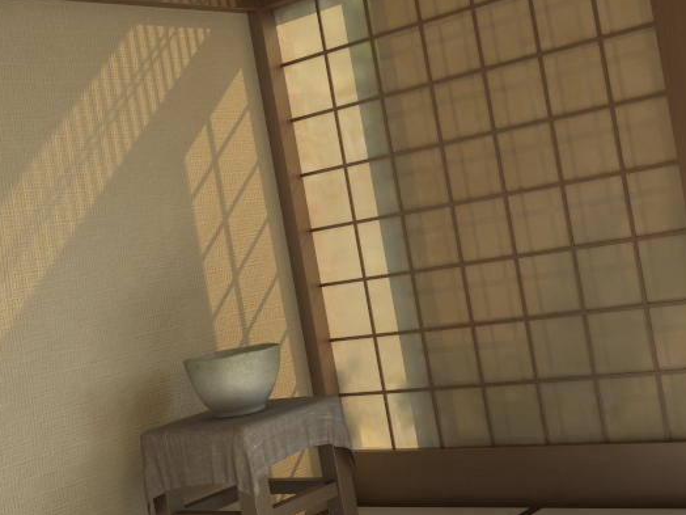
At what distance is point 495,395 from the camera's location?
471 centimetres

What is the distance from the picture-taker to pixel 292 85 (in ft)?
17.0

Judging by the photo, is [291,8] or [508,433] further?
[291,8]

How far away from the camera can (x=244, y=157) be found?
16.5 ft

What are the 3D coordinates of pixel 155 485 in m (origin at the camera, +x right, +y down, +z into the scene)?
(-0.67, 0.82, 4.18)

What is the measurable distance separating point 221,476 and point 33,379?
0.74 metres

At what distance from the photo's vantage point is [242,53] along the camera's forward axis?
202 inches

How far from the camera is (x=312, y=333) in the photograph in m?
5.16

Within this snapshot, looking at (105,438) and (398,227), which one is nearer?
(105,438)

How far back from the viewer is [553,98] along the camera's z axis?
14.4 ft

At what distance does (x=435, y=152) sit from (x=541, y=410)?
1126mm

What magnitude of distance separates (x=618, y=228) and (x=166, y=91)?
1887mm

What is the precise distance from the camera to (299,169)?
205 inches

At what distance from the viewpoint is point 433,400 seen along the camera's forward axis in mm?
4897

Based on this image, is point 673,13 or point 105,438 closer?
point 673,13

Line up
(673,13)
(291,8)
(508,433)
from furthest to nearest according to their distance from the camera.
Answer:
(291,8) → (508,433) → (673,13)

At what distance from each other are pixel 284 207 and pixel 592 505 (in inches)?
72.5

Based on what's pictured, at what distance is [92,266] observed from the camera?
14.2ft

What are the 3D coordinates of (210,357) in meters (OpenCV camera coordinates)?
(-0.50, 0.38, 4.40)

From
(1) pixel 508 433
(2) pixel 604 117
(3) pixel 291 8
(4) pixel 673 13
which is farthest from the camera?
(3) pixel 291 8

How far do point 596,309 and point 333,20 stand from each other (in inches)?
66.8

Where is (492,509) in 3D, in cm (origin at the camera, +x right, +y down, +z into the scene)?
(60, 100, 460)

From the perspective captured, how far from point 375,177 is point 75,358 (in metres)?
1.50
